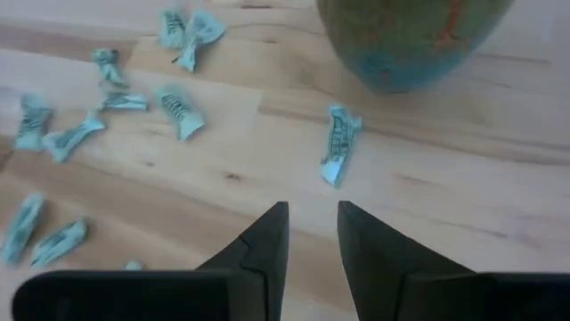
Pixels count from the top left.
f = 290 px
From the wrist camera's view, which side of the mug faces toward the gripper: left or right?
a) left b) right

a

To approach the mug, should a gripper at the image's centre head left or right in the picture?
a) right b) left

a

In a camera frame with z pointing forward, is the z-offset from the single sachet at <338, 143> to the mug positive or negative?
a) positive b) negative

b

